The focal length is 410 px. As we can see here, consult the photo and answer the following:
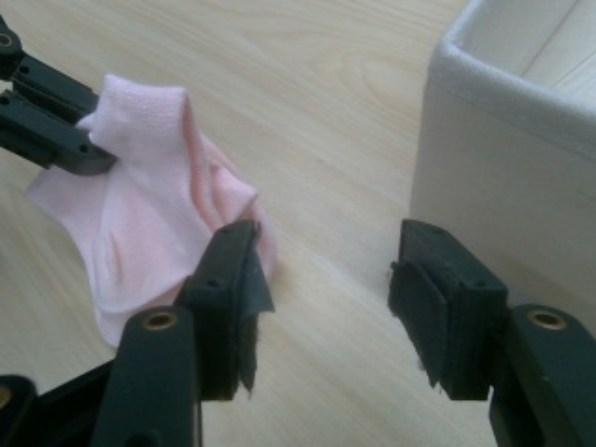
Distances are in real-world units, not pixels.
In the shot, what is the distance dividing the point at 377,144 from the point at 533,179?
0.112 metres

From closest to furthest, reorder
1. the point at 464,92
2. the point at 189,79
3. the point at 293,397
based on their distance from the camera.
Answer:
the point at 464,92 → the point at 293,397 → the point at 189,79

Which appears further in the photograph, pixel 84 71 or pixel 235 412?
pixel 84 71

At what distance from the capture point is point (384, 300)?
177 mm

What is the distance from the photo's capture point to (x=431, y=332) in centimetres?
7.7

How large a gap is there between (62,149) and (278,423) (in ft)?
0.433

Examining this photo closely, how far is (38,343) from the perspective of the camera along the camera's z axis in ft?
0.650

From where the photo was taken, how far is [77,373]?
0.616 feet

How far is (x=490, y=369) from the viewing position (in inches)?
2.77

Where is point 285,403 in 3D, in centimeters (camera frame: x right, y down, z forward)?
(-0.5, 7.4, 16.5)

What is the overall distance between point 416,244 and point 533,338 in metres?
0.031

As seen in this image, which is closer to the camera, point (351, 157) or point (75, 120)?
point (75, 120)

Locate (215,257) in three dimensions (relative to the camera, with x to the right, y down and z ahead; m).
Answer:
(-0.016, 0.007, 0.080)

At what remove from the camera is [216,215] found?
0.451ft

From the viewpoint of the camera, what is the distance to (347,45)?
9.86 inches

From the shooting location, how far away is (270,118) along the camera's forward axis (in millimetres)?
236

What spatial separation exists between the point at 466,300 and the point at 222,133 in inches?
7.71
